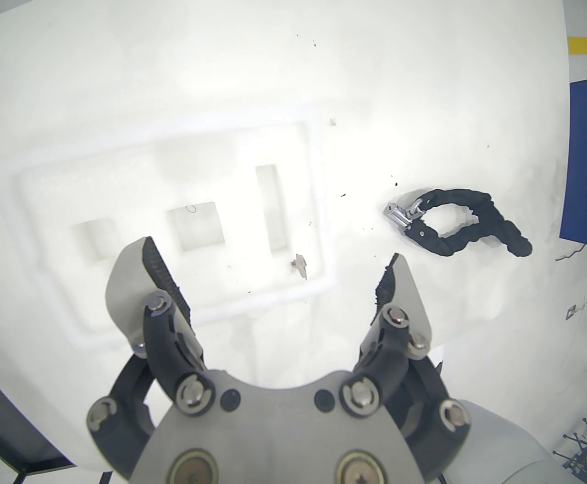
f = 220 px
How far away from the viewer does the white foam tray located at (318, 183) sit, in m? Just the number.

0.266

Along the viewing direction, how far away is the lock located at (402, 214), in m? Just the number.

0.286

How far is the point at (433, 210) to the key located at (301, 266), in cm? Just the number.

21.3

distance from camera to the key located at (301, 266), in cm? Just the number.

29.2

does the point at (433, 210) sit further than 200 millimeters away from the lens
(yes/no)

yes

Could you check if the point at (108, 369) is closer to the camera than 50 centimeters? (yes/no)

yes

